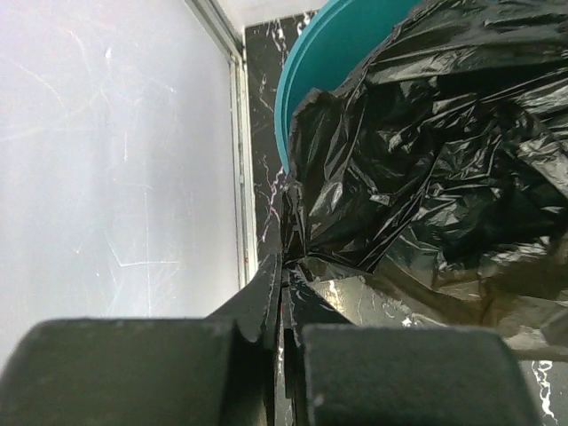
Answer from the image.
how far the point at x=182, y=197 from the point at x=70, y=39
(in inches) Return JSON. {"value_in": 8.1}
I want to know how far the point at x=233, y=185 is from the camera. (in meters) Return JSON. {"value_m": 0.608}
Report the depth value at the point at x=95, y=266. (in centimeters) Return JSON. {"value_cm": 29.6}
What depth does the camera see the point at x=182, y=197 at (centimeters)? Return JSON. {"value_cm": 44.4}
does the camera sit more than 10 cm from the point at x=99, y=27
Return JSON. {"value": true}
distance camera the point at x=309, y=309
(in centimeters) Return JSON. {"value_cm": 8.3}
